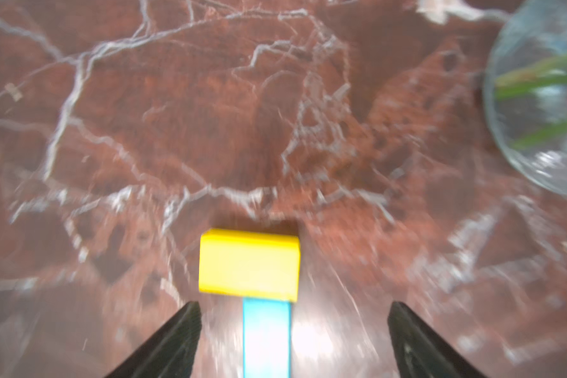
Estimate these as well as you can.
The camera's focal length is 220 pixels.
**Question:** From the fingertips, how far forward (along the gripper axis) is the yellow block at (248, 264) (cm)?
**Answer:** Still 3.4 cm.

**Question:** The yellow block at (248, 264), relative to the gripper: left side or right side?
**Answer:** Hmm, left.

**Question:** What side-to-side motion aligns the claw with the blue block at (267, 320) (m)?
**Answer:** 0.017 m to the left, approximately.

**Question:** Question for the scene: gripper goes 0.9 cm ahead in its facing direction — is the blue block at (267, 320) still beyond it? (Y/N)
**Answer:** Y

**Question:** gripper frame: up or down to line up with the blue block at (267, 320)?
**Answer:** Go down.

